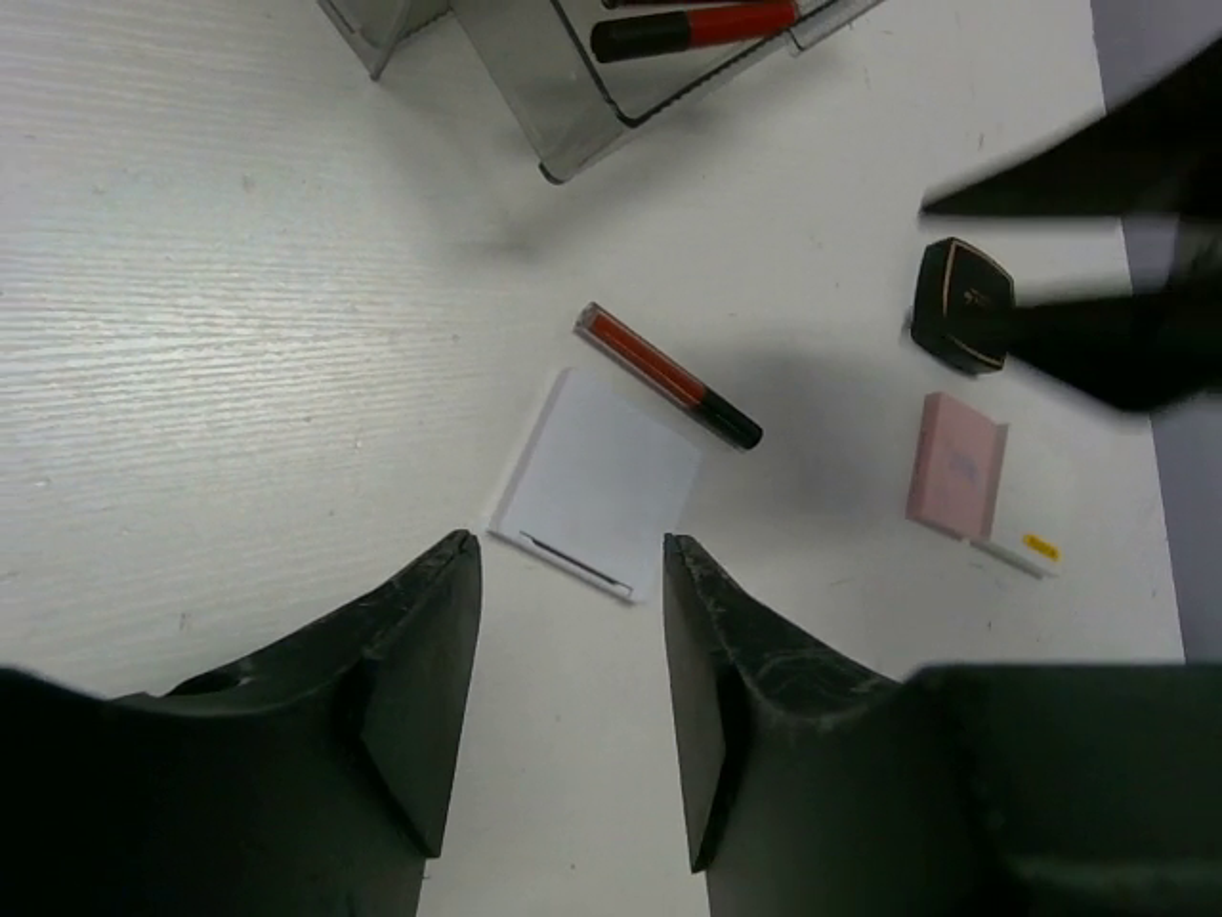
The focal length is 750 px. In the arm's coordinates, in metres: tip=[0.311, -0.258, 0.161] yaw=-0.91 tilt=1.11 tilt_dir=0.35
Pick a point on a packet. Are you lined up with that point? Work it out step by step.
Packet: pixel (598, 484)
Where the gripper would land if lowered straight down: (372, 555)
Error right in the picture: about 0.087 m
Error up in the picture: about 0.031 m
Picture right, in the arm's axes = (cos(yaw), sin(yaw)) = (cos(-0.91), sin(-0.91)) = (0.614, -0.790)
Picture up, in the arm's axes = (-sin(yaw), cos(yaw)) = (0.790, 0.614)
Move = error right * picture right + error up * picture up = 0.087 * (0.614, -0.790) + 0.031 * (0.790, 0.614) = (0.078, -0.050) m
New position = tip + move = (0.311, -0.258) + (0.078, -0.050) = (0.389, -0.308) m
Length of the move = sqrt(0.078^2 + (-0.050)^2) = 0.093 m
Lined up (within 0.02 m)? 0.093 >= 0.02, so no
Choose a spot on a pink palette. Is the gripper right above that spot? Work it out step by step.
Pink palette: pixel (955, 465)
Where the gripper would land if lowered straight down: (372, 555)
Error right in the picture: about 0.322 m
Error up in the picture: about 0.055 m
Picture right, in the arm's axes = (cos(yaw), sin(yaw)) = (cos(-0.91), sin(-0.91)) = (0.614, -0.790)
Picture up, in the arm's axes = (-sin(yaw), cos(yaw)) = (0.790, 0.614)
Move = error right * picture right + error up * picture up = 0.322 * (0.614, -0.790) + 0.055 * (0.790, 0.614) = (0.241, -0.221) m
New position = tip + move = (0.311, -0.258) + (0.241, -0.221) = (0.552, -0.479) m
Length of the move = sqrt(0.241^2 + (-0.221)^2) = 0.327 m
Lined up (within 0.02 m)? 0.327 >= 0.02, so no
